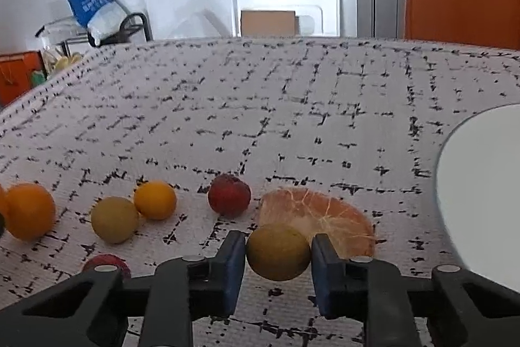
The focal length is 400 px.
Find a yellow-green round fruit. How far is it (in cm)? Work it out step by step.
Position in the image: (276, 249)
Edge pixels: (278, 224), (278, 281)
Span in pixels = 281 - 224 = 57 px
Physical span ≈ 1.9 cm
Depth = focal length × physical span / span in pixels = 400 × 1.9 / 57 = 13.3 cm
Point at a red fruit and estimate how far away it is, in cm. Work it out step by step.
Position in the image: (229, 196)
Edge pixels: (210, 186), (248, 205)
Span in pixels = √((248 - 210)² + (205 - 186)²) = 42 px
Physical span ≈ 2.4 cm
Depth = focal length × physical span / span in pixels = 400 × 2.4 / 42 = 22.9 cm
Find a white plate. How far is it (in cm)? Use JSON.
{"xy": [513, 169], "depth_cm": 21.8}
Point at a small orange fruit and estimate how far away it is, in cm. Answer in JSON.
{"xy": [154, 198], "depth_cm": 22.3}
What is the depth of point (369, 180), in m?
0.247
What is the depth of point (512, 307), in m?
0.068
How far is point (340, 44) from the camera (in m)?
0.461
